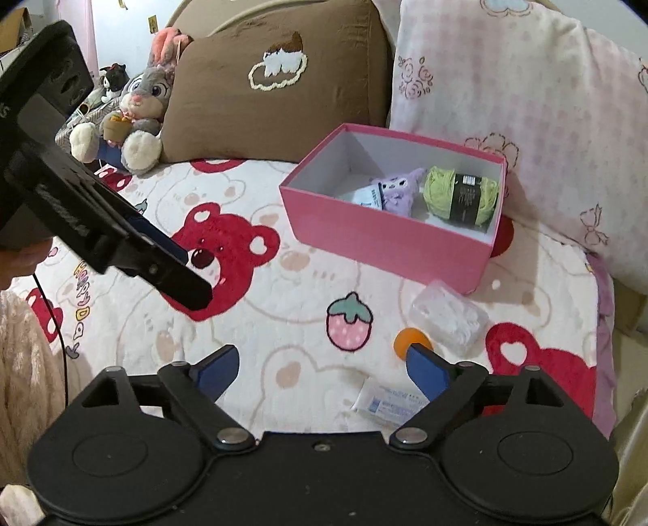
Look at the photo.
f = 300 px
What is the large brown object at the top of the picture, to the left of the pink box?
It is a brown cushion with a small decorative design on it.

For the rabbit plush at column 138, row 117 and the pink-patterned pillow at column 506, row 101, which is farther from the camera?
the rabbit plush

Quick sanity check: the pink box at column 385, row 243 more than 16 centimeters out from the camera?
yes

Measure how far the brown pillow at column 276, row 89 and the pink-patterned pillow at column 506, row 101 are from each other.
40.6 centimeters

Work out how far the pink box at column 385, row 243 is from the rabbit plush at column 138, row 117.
78.5 centimeters

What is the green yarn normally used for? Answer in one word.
Knitting

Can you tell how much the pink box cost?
No, I can't tell its price.

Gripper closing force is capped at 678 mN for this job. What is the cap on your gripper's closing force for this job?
My gripper's closing force is capped at 678 mN.

